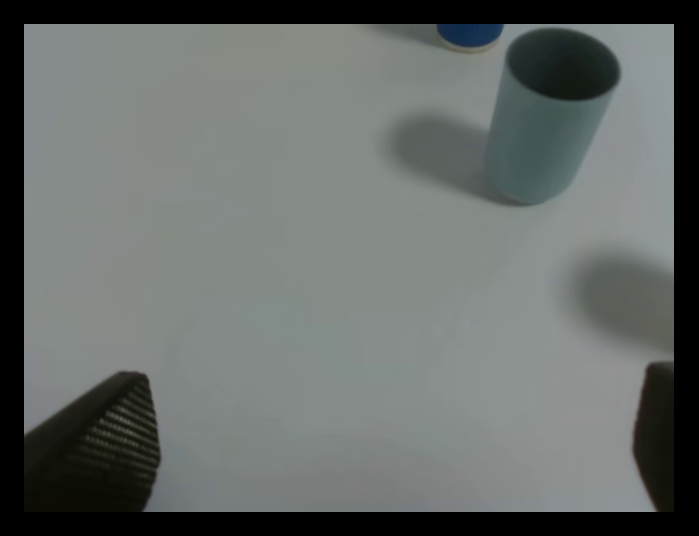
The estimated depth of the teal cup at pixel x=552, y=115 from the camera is 36.8 cm.
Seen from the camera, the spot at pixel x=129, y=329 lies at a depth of 38.7 cm.
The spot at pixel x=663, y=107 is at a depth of 49.3 cm.
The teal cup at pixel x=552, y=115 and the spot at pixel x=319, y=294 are 17.9 cm apart.
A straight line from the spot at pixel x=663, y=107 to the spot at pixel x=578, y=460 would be 30.1 cm long.
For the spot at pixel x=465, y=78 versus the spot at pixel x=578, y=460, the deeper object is the spot at pixel x=465, y=78.
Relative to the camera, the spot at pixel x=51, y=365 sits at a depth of 37.4 cm.
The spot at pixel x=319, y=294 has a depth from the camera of 40.1 cm.
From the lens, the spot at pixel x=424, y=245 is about 42.1 cm away.
